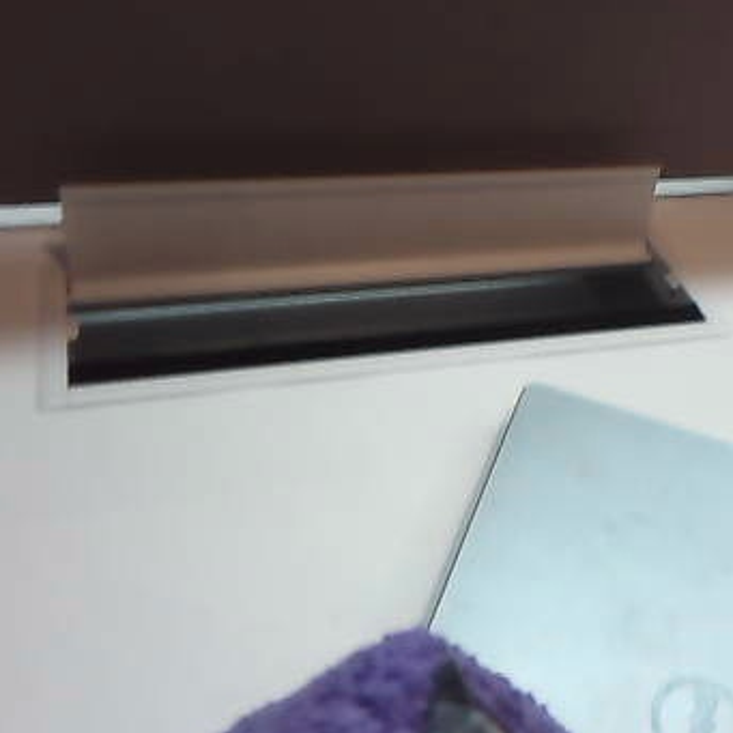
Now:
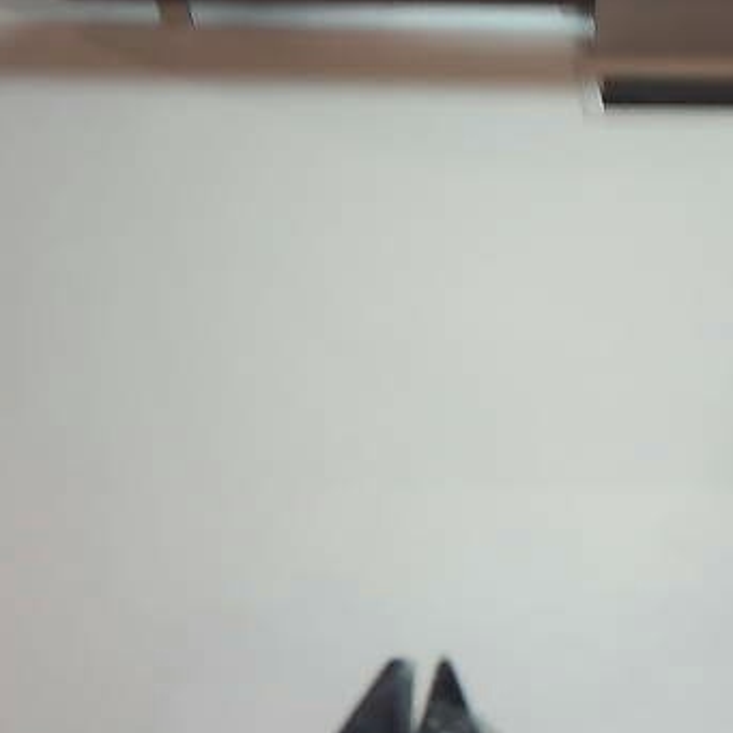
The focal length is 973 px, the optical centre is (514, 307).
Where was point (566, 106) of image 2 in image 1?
[12, 383]
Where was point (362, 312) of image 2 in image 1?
out of view
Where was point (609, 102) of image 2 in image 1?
[75, 375]
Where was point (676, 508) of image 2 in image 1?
out of view
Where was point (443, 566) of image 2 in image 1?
out of view
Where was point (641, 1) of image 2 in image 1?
[128, 204]
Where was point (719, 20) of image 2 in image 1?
[235, 221]
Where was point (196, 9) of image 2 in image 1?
out of view
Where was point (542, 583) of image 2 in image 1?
out of view
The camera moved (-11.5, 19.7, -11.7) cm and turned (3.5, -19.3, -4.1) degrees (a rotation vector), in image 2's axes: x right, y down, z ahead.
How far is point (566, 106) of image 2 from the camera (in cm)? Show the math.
In image 1: (12, 383)
Lens distortion: small
Without the rotation = (12, 383) rotated by (-3.5, 19.3, 4.1) degrees = (370, 411)
Disparity in y = 411 − 106 = 305 px
Pixels from centre = 411 − 307 = 104 px
Depth = (focal length × move down − pixels from centre × move ahead) / disparity = (973 × 19.7 − 104 × (-11.7)) / 305 = (19168.1 − (-1216.8)) / 305 = 20384.9 / 305 = 66.8 cm
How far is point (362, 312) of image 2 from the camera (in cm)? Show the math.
In image 1: out of view, so can't triangulate
Depth by eye ≈ 46.3 cm
